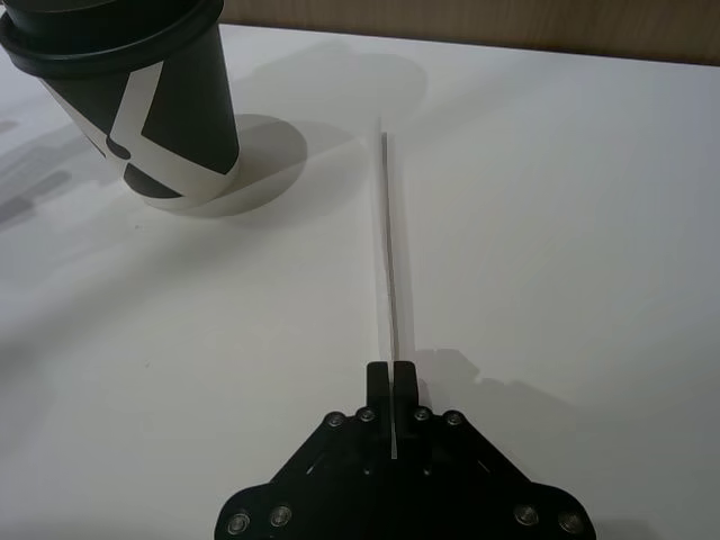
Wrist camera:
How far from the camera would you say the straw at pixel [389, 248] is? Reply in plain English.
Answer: Estimated at 22.4 centimetres.
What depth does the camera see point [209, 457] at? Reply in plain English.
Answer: Point [209, 457] sits about 16.8 centimetres away.
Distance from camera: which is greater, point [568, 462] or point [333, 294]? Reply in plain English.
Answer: That would be point [333, 294].
